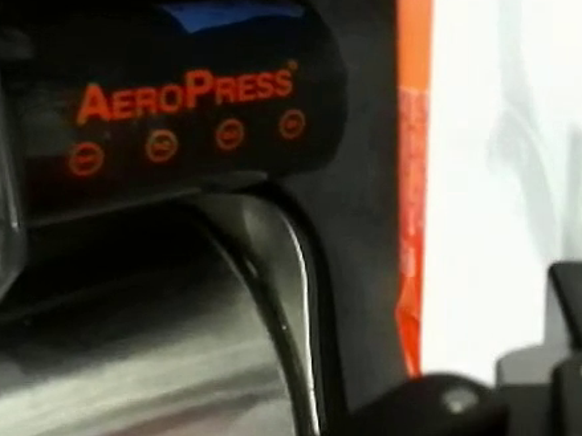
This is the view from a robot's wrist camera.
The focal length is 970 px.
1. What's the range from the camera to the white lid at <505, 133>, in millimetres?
185
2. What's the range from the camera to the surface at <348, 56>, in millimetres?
323
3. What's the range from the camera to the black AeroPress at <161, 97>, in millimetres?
290
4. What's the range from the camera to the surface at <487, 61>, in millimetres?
186
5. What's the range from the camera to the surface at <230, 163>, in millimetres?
311
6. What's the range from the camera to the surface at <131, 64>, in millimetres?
289
